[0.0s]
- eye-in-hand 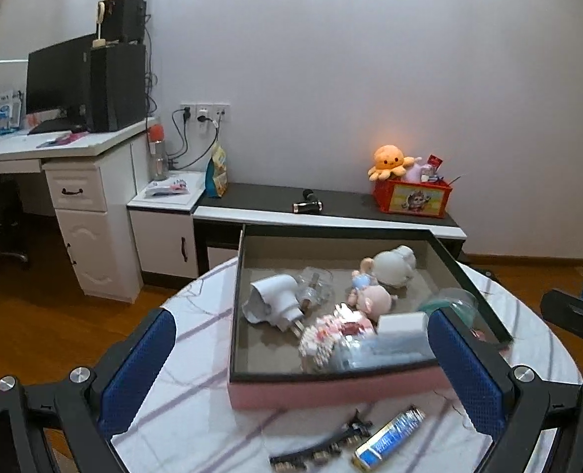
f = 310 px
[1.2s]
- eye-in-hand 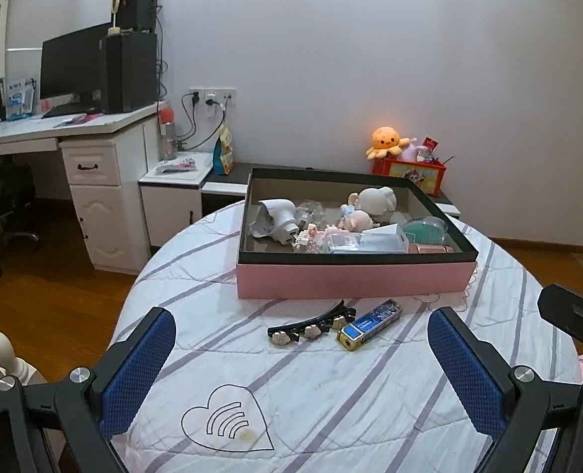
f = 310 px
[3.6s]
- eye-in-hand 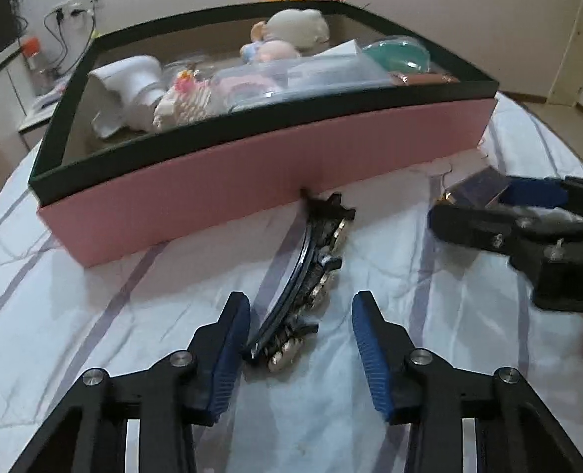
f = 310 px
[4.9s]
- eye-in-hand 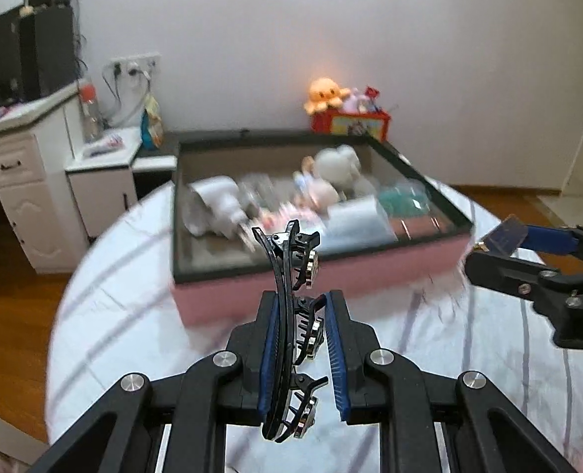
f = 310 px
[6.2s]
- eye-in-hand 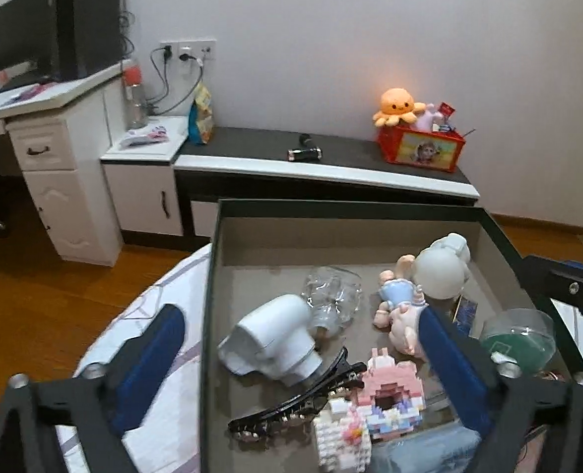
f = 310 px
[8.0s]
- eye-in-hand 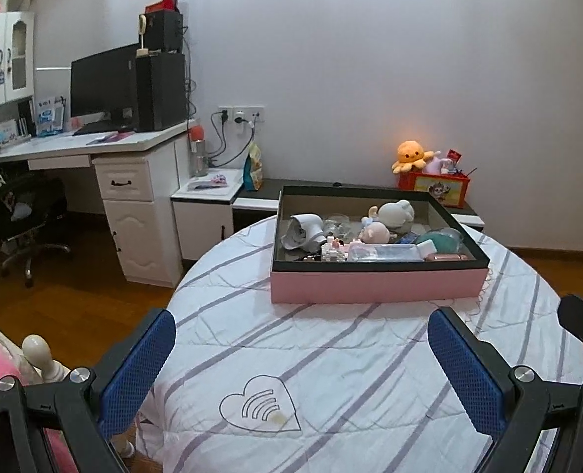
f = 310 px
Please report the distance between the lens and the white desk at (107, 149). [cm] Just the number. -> 107.6
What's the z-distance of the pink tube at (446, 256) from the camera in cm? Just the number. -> 36.1
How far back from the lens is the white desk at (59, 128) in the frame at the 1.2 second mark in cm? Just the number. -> 92.7
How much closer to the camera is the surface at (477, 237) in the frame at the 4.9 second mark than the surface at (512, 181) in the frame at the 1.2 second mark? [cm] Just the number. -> 119.5
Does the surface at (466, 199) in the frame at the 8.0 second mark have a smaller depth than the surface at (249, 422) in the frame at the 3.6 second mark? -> no
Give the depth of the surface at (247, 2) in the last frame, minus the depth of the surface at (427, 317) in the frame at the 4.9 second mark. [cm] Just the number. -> 93.4
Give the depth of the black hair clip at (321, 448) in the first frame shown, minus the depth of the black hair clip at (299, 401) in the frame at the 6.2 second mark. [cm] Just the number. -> 3.6
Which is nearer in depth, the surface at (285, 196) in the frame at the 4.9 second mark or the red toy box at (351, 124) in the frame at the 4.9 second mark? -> surface at (285, 196) in the frame at the 4.9 second mark
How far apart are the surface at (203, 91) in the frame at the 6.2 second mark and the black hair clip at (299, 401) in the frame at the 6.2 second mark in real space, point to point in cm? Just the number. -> 115.7
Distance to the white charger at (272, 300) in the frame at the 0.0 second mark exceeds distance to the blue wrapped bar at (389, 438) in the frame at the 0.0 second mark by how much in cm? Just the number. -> 9.3
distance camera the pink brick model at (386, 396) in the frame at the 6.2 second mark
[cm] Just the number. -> 17.1
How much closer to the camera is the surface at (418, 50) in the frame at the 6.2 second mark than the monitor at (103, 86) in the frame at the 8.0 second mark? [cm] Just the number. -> 28.1
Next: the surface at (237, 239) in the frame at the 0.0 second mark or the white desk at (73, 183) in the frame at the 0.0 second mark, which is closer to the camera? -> white desk at (73, 183) in the frame at the 0.0 second mark
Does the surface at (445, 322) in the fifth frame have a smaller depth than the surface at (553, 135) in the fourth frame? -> yes
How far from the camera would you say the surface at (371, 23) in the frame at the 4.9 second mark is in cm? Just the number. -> 116.4
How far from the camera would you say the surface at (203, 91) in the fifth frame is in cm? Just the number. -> 105.5
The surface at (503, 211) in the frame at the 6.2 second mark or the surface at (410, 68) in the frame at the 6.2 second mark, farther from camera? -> surface at (503, 211) in the frame at the 6.2 second mark
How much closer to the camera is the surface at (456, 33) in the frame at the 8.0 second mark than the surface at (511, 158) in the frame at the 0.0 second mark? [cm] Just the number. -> 23.2
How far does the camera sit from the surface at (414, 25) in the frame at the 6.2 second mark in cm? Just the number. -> 94.8
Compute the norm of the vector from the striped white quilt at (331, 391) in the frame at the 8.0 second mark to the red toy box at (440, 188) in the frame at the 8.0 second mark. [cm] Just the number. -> 132.7
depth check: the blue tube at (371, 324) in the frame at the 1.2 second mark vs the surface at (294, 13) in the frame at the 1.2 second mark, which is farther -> surface at (294, 13) in the frame at the 1.2 second mark
